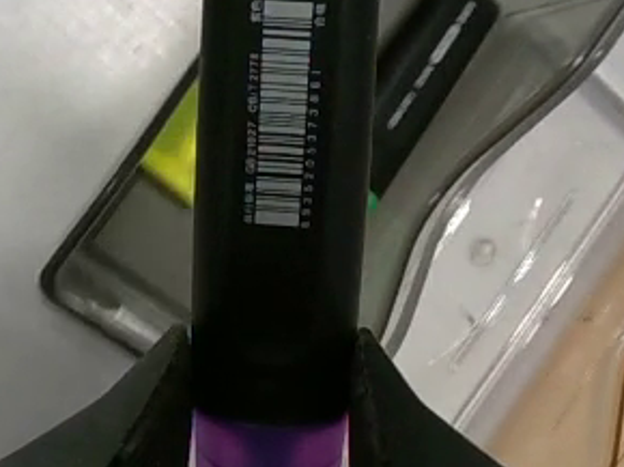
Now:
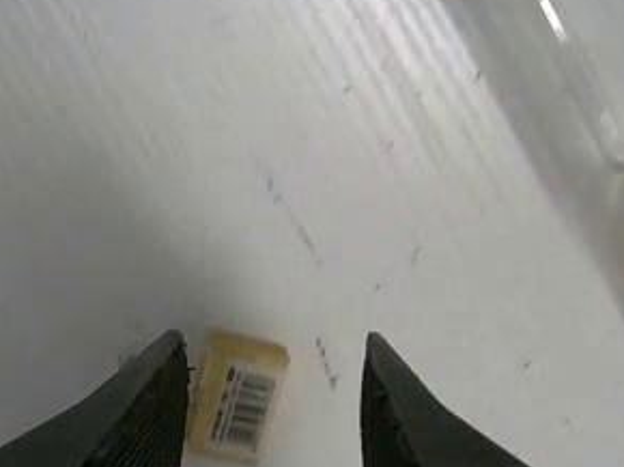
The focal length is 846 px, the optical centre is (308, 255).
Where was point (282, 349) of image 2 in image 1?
out of view
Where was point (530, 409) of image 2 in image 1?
out of view
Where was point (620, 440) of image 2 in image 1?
out of view
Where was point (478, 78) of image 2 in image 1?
out of view
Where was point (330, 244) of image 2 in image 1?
out of view
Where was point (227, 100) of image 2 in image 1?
out of view
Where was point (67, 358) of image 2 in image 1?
out of view
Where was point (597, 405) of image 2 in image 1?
out of view
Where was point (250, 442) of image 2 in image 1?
out of view
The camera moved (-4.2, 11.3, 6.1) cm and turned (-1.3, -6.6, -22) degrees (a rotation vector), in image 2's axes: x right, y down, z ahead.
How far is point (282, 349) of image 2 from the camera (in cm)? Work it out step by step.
Match in image 1: out of view, so can't triangulate
Depth ≈ 23.5 cm
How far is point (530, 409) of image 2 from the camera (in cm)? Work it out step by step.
Match in image 1: out of view, so can't triangulate
Depth ≈ 24.9 cm
